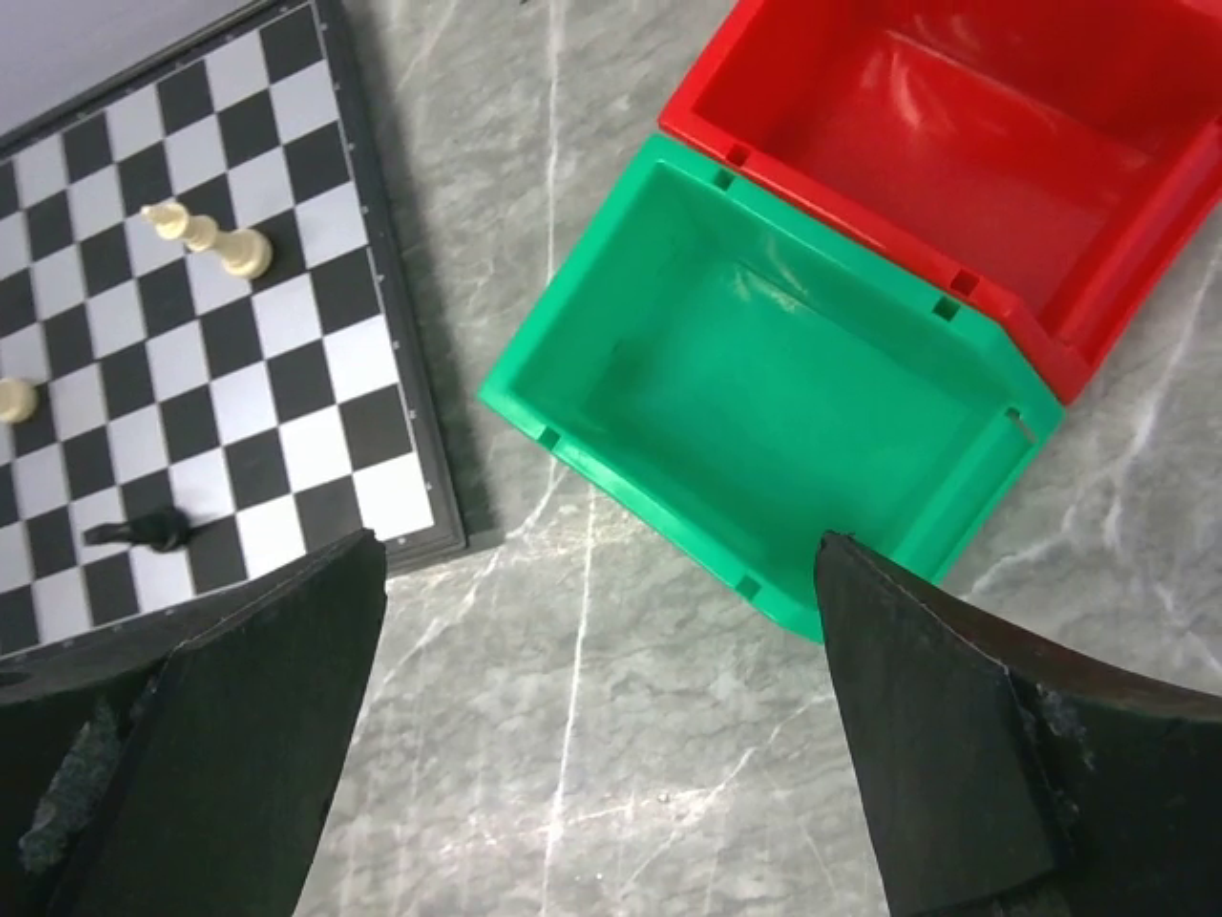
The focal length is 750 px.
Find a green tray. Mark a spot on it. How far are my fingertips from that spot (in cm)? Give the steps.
Where the fingertips would meet: pixel (598, 548), depth ≈ 14.9 cm
Green tray: pixel (739, 371), depth ≈ 33.7 cm
Forward = object depth − fingertip depth = 33.7 − 14.9 = 18.8 cm
Right of the fingertips ≈ 5.6 cm
Down from the fingertips ≈ -5.6 cm
Total distance = √(forward² + right² + down²) = √(18.8² + 5.6² + (-5.6)²) = 20.4 cm
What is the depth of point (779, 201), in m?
0.261
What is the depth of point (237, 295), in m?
0.391
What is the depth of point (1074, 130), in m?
0.305
